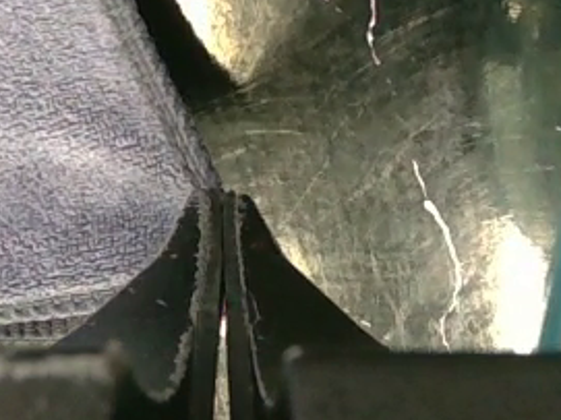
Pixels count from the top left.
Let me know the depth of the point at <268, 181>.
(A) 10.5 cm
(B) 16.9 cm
B
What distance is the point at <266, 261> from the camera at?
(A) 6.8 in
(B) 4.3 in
B
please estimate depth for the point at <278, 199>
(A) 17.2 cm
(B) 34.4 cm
A
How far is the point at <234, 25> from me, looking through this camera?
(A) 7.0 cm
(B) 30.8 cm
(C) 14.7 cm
C
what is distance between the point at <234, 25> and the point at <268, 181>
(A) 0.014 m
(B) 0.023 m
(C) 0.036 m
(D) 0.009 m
C
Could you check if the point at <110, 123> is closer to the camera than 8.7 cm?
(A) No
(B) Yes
A
